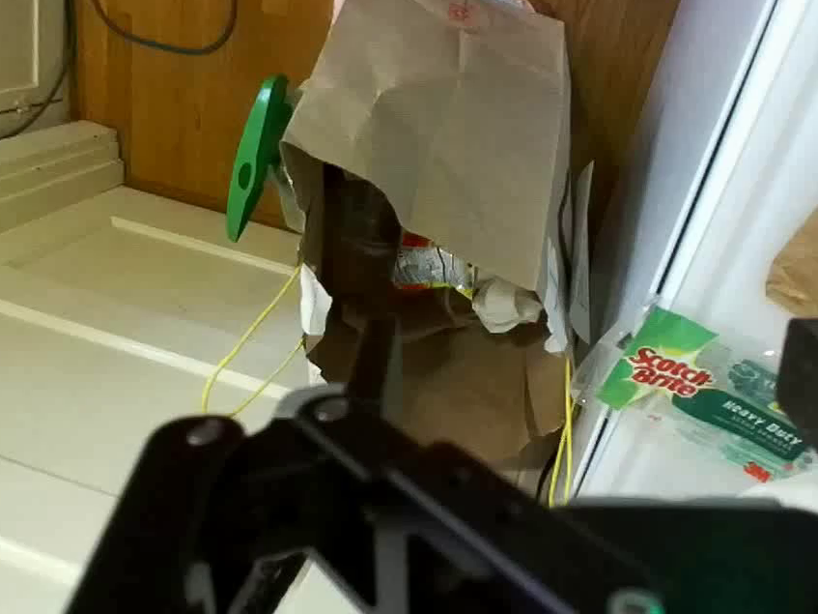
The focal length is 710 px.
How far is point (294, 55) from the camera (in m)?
1.39
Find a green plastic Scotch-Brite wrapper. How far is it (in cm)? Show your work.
Position in the image: (683, 380)
Edges: (629, 344), (804, 469)
Apparent size = sqrt((804 - 629)**2 + (469 - 344)**2) = 215 px
Actual size ~ 12.4 cm
Depth = focal length * actual size / apparent size = 710 * 12.4 / 215 = 40.9 cm
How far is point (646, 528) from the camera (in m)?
0.09
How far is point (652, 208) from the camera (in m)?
0.59
